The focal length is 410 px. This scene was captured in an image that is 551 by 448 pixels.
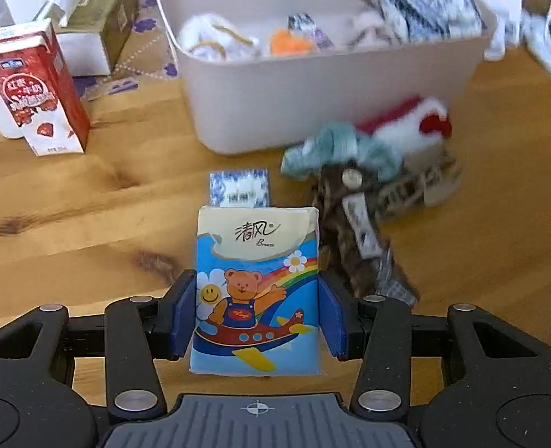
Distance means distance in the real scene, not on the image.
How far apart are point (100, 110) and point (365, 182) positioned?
265mm

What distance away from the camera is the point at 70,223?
1.025 feet

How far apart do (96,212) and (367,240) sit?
0.216 meters

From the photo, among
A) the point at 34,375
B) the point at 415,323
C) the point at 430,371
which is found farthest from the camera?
the point at 430,371

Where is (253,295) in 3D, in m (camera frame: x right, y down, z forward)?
(-0.007, 0.023, 0.130)

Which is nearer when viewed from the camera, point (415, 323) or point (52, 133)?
point (415, 323)

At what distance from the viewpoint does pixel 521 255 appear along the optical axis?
0.293 metres

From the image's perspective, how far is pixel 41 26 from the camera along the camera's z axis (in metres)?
0.251

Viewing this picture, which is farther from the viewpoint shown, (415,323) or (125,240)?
(125,240)

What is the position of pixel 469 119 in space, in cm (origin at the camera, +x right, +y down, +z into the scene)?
(19.7, -10.2, 37.6)

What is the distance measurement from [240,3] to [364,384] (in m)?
0.444

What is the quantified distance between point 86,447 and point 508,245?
0.331 m

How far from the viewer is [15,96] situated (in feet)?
0.898

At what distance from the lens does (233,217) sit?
137 millimetres

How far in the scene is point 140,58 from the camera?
419 millimetres

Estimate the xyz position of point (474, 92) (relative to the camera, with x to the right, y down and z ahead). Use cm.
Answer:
(21.9, -14.0, 39.7)

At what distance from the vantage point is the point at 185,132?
362 millimetres

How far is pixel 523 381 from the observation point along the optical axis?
0.206 ft

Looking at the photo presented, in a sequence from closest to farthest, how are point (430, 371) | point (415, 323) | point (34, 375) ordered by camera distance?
point (34, 375) → point (415, 323) → point (430, 371)

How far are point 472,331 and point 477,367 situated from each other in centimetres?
1.5

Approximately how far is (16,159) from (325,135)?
0.959 feet

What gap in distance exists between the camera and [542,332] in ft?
0.836

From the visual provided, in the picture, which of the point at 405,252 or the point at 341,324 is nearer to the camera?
the point at 341,324
